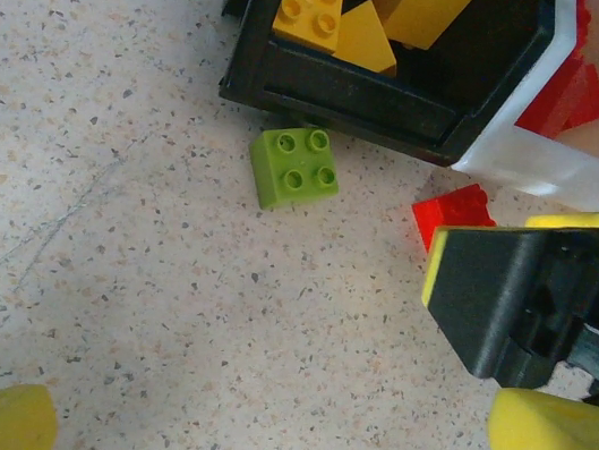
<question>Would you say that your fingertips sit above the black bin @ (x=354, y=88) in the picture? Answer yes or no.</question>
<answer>no</answer>
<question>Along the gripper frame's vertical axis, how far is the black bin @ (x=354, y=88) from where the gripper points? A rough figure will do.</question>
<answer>0.05 meters up</answer>
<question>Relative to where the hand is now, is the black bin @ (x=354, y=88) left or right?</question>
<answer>right</answer>
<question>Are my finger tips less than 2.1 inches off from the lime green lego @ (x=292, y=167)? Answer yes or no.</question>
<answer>no</answer>
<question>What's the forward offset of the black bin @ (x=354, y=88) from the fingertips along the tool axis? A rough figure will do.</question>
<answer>0.13 meters</answer>
